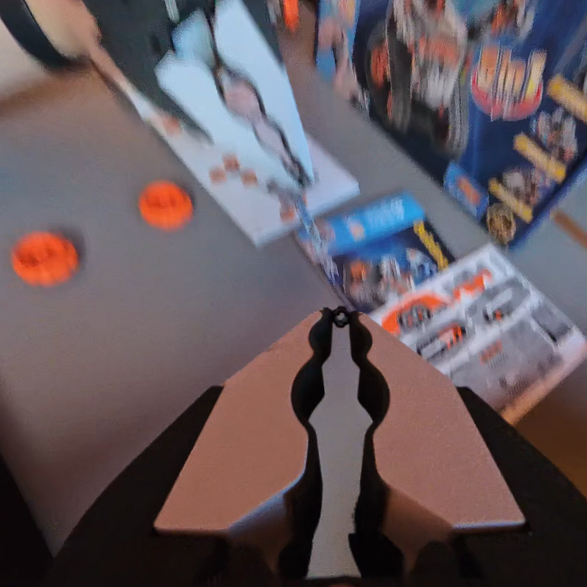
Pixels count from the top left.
Operator: What distance is point 568,64 from the camera at?
Robot: around 25.1 cm
Operator: Tell me the distance from the camera to point 171,307.
Robot: around 30.4 cm
Operator: Of the two, point 65,140 and point 199,258, which one is farther back?
Robot: point 65,140
Operator: How far is point 320,556 from me, looking through this camera?
Robot: around 20.9 cm
